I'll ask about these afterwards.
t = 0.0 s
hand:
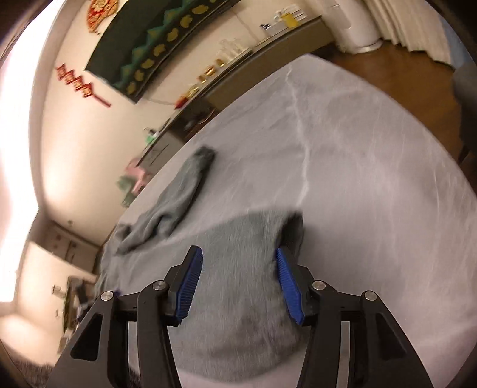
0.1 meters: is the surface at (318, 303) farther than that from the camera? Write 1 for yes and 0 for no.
0
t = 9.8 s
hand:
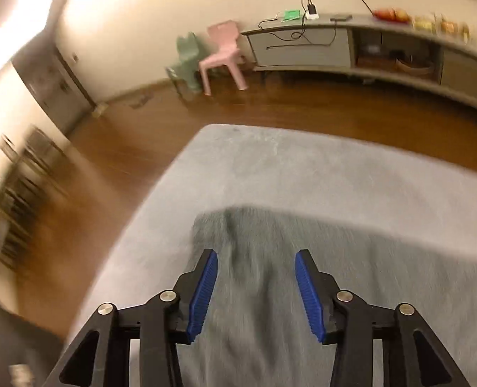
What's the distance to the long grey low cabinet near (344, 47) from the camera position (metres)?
0.81 meters.
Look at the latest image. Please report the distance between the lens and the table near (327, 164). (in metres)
0.23 meters.
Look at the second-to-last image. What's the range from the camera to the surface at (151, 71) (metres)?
1.27 meters.
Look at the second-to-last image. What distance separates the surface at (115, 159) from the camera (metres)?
2.12 meters.
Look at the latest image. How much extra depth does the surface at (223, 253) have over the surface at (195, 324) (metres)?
0.14 meters.
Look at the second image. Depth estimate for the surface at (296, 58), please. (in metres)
1.00 meters.
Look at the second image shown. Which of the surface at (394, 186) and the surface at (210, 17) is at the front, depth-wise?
The surface at (394, 186).
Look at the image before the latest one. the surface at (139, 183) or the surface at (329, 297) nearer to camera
The surface at (329, 297).
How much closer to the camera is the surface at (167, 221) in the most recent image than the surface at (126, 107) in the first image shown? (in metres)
1.33 meters.
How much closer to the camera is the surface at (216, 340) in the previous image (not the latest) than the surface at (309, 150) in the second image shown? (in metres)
0.12 meters.
